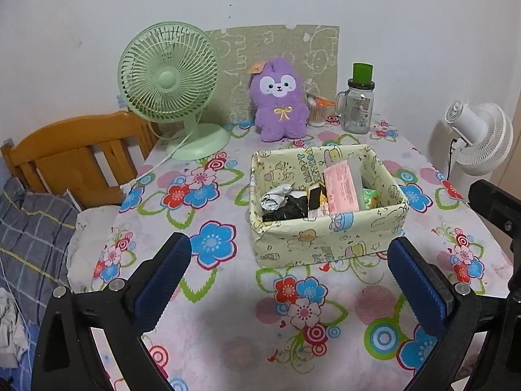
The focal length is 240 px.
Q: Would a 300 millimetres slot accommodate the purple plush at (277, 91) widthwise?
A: yep
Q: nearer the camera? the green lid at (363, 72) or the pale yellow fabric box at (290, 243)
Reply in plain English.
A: For the green lid at (363, 72) versus the pale yellow fabric box at (290, 243), closer to the camera is the pale yellow fabric box.
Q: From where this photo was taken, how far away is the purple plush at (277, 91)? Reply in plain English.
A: Seen from the camera, the purple plush at (277, 91) lies at a depth of 562 millimetres.
